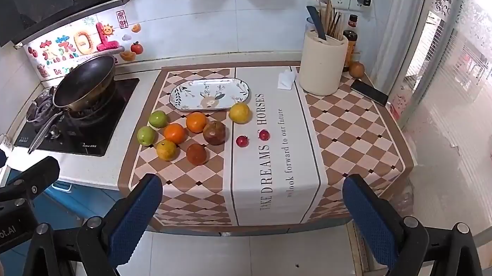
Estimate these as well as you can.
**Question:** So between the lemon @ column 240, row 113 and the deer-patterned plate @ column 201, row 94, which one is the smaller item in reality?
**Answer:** The lemon

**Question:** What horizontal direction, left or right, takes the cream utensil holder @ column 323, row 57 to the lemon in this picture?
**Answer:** Left

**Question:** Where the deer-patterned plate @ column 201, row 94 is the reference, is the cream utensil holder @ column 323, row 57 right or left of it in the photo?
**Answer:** Right

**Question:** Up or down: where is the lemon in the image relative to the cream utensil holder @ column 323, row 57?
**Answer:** Down

